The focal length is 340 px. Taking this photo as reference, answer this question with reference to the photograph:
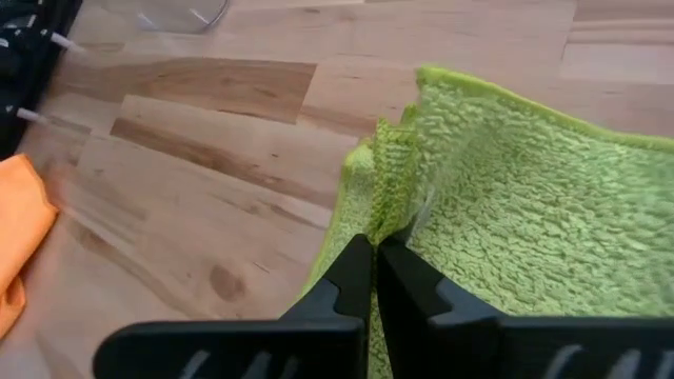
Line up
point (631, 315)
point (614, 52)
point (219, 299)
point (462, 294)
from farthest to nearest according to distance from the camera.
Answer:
1. point (219, 299)
2. point (614, 52)
3. point (631, 315)
4. point (462, 294)

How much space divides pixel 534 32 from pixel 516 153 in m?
0.067

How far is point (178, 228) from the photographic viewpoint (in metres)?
0.246

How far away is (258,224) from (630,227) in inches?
7.07

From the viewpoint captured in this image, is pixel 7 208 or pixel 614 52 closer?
pixel 614 52

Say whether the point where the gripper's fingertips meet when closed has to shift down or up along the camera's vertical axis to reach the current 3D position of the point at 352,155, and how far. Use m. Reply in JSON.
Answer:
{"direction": "up", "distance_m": 0.038}

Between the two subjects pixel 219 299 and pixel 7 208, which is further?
pixel 7 208

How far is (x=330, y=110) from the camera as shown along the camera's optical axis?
0.207 metres

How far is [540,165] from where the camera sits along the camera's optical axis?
0.447 feet

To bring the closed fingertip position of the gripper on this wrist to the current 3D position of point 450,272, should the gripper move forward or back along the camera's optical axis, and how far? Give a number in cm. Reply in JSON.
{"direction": "forward", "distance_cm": 3.1}

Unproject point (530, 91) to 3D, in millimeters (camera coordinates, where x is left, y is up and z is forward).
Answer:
(-85, 45, 155)

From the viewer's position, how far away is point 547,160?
136 millimetres

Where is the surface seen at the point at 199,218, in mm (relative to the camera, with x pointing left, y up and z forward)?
(101, -19, 238)

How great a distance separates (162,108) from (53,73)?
279 millimetres

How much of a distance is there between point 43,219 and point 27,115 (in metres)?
0.191

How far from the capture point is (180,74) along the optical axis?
0.974 ft

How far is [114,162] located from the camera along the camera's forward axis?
1.029 feet

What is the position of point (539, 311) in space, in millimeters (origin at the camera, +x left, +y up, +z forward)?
(-73, -45, 127)

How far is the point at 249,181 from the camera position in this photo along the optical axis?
0.224 metres

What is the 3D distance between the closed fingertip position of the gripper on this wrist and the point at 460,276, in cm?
5.0

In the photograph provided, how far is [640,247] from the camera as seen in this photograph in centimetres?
11.9

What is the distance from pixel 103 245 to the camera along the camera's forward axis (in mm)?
288

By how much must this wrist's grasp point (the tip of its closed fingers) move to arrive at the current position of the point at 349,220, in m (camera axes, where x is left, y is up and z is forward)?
(0.008, 0.003, 0.067)

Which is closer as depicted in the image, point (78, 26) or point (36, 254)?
point (36, 254)

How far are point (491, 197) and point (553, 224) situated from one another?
25 mm

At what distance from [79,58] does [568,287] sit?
1.764 feet

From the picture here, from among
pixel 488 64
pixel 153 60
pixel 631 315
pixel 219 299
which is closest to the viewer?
pixel 631 315
